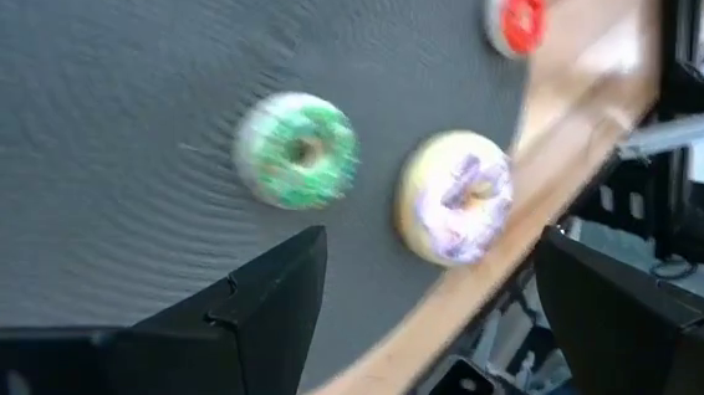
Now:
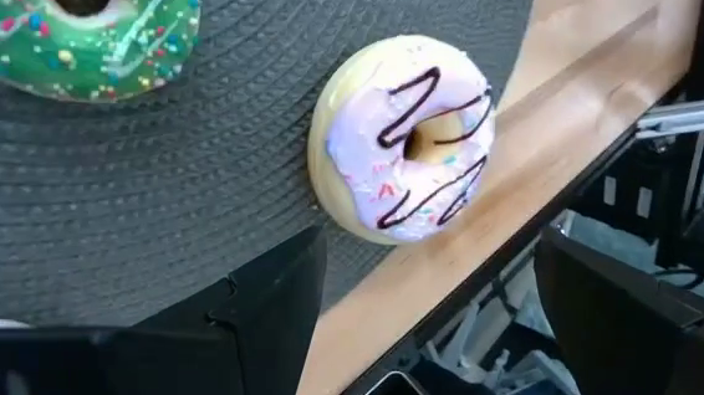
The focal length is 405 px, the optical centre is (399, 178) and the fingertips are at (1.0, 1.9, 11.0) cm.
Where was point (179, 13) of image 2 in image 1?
[347, 156]
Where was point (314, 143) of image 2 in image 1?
[404, 208]
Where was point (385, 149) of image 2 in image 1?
[449, 208]
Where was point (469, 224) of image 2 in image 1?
[498, 243]
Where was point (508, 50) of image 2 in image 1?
[515, 122]
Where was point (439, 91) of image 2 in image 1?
[476, 170]
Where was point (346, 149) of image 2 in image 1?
[427, 211]
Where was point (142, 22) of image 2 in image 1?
[332, 165]
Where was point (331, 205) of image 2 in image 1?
[415, 244]
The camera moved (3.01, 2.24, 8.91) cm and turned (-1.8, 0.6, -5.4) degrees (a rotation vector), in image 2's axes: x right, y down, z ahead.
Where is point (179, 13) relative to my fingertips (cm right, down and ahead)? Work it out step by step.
Same point in image 1: (347, 156)
Lens distortion: small
Corrected for the turn = (347, 156) rotated by (1.8, -0.6, 5.4) degrees = (345, 138)
Shift in x = 345 - 179 = 166 px
Pixels from centre = 345 - 399 = -54 px
Depth = (focal length * move right - pixels from centre * move ahead) / shift = (405 * 3.01 - (-54) * 8.91) / 166 = (1219.05 - (-481.14)) / 166 = 1700.19 / 166 = 10.2 cm
Right of the camera = (x - centre x) * depth / focal length = (179 - 399) * 10.2 / 405 = -5.5 cm
Down from the camera = (y - centre y) * depth / focal length = (13 - 178) * 10.2 / 405 = -4.2 cm
Offset = (right, down, depth) - fingertips = (-5.5, -4.2, 10.2) - (1.0, 1.9, 11.0) = (-6.5, -6.1, -0.8) cm
Between the fingers? no
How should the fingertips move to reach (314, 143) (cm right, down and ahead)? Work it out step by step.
Same point in image 1: (404, 208)
Lens distortion: small
Corrected for the turn = (404, 208) rotated by (1.8, -0.6, 5.4) degrees = (398, 195)
Shift in x = 398 - 314 = 84 px
Pixels from centre = 398 - 399 = -1 px
Depth = (focal length * move right - pixels from centre * move ahead) / shift = (405 * 3.01 - (-1) * 8.91) / 84 = (1219.05 - (-8.91)) / 84 = 1227.96 / 84 = 14.6 cm
Right of the camera = (x - centre x) * depth / focal length = (314 - 399) * 14.6 / 405 = -3.1 cm
Down from the camera = (y - centre y) * depth / focal length = (143 - 178) * 14.6 / 405 = -1.3 cm
Offset = (right, down, depth) - fingertips = (-3.1, -1.3, 14.6) - (1.0, 1.9, 11.0) = (-4.1, -3.2, 3.6) cm
Between the fingers? no
